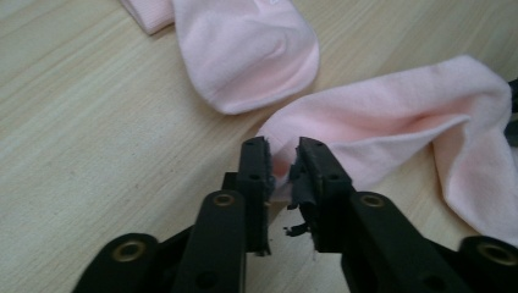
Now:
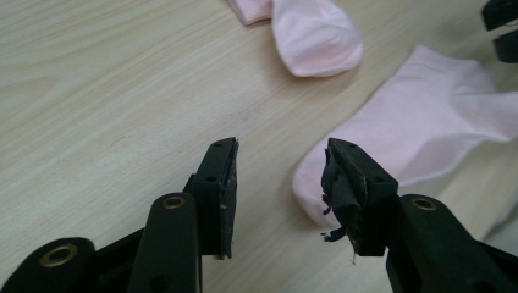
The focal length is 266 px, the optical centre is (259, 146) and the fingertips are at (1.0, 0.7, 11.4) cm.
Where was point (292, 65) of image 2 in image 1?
[216, 100]
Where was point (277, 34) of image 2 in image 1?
[188, 55]
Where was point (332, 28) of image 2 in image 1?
[273, 33]
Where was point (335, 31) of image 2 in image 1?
[276, 36]
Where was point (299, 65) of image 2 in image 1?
[228, 97]
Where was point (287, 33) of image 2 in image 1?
[204, 50]
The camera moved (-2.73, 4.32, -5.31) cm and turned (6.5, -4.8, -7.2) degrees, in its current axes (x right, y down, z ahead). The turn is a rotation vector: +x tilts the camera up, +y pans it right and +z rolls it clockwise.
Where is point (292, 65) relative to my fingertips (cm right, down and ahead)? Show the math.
Same point in image 1: (216, 100)
Lens distortion: small
Without the rotation = (216, 100) rotated by (-6.5, 4.8, 7.2) degrees = (243, 127)
Parallax in y = 127 − 65 = 62 px
Pixels from centre = 127 − 146 = -19 px
Depth = (focal length × move down − pixels from centre × move ahead) ÷ parallax = (266 × 4.32 − (-19) × (-5.31)) ÷ 62 = (1149.12 − 100.89) ÷ 62 = 1048.23 ÷ 62 = 16.9 cm
Right of the camera = (x − centre x) × depth ÷ focal length = (292 − 259) × 16.9 ÷ 266 = 2.1 cm
Down from the camera = (y − centre y) × depth ÷ focal length = (65 − 146) × 16.9 ÷ 266 = -5.1 cm
Offset = (right, down, depth) − fingertips = (2.1, -5.1, 16.9) − (1.0, 0.7, 11.4) = (1.1, -5.8, 5.5) cm
Between the fingers? no
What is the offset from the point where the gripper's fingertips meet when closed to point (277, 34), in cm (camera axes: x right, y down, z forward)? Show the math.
Same point in image 1: (188, 55)
Lens distortion: small
Without the rotation = (188, 55) rotated by (-6.5, 4.8, 7.2) degrees = (223, 82)
Parallax in x = 223 − 277 = -54 px
Pixels from centre = 223 − 259 = -36 px
Depth = (focal length × move right − pixels from centre × move ahead) ÷ parallax = (266 × (-2.73) − (-36) × (-5.31)) ÷ (-54) = (-726.18 − 191.16) ÷ (-54) = -917.34 ÷ (-54) = 17.0 cm
Right of the camera = (x − centre x) × depth ÷ focal length = (277 − 259) × 17.0 ÷ 266 = 1.2 cm
Down from the camera = (y − centre y) × depth ÷ focal length = (34 − 146) × 17.0 ÷ 266 = -7.2 cm
Offset = (right, down, depth) − fingertips = (1.2, -7.2, 17.0) − (1.0, 0.7, 11.4) = (0.2, -7.9, 5.6) cm
Between the fingers? no
